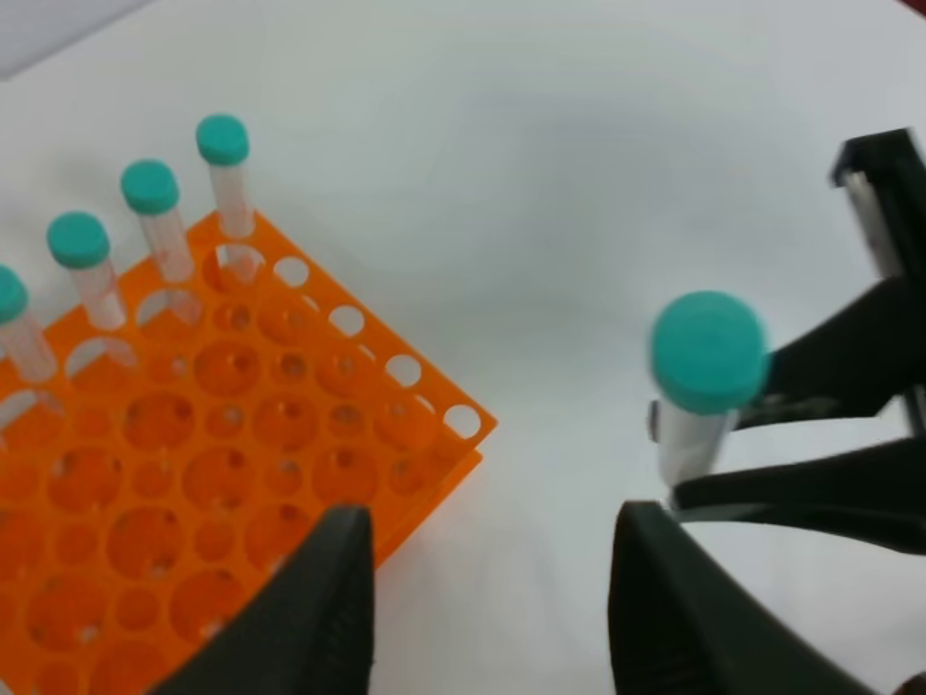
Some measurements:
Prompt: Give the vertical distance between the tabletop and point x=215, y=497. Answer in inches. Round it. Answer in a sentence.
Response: Its height is 2 in.

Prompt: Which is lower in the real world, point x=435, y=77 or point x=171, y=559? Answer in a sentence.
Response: Point x=435, y=77 is lower.

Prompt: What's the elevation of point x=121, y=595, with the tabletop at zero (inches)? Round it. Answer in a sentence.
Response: It's 2 in up.

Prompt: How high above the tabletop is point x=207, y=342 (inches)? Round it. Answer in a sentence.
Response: Its height is 2 in.

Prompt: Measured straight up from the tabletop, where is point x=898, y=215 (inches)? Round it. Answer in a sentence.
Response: Its height is 9 in.

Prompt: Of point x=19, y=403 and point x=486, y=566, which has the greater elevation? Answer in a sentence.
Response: Point x=19, y=403 is higher.

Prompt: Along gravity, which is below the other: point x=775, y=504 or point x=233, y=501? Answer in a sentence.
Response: It's point x=233, y=501.

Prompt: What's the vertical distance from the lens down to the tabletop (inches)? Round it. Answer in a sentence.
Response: It's 15 in up.

